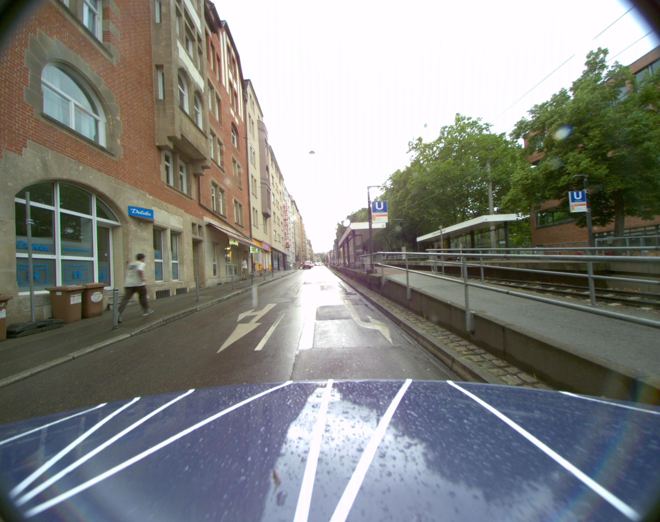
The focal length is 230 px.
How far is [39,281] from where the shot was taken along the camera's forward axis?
18.8 ft

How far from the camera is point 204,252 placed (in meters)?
13.4

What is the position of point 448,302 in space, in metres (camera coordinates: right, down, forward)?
(2.47, 0.83, 4.88)

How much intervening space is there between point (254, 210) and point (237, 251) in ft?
23.2

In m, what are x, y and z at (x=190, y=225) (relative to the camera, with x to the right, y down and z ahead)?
(-7.42, -1.98, 12.20)

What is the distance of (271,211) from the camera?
1196 inches

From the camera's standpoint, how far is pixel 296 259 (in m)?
62.1

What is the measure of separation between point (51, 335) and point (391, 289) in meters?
8.51

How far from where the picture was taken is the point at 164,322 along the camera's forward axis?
6.21 m

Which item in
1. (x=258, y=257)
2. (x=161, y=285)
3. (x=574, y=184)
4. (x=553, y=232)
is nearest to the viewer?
(x=161, y=285)

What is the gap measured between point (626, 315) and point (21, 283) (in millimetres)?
14866

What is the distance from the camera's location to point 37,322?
5367 millimetres

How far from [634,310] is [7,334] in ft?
49.4

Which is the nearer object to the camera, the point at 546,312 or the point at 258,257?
the point at 546,312

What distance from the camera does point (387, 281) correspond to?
813 centimetres

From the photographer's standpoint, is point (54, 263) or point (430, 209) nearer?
point (54, 263)

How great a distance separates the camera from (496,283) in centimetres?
1320

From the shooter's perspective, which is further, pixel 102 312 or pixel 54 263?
pixel 102 312

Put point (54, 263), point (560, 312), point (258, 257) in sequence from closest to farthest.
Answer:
point (560, 312) → point (54, 263) → point (258, 257)

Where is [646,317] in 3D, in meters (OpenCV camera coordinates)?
(7.86, 1.34, 5.77)

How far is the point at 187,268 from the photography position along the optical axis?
38.0 feet

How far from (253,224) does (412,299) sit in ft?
69.4

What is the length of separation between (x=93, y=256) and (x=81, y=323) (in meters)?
2.15
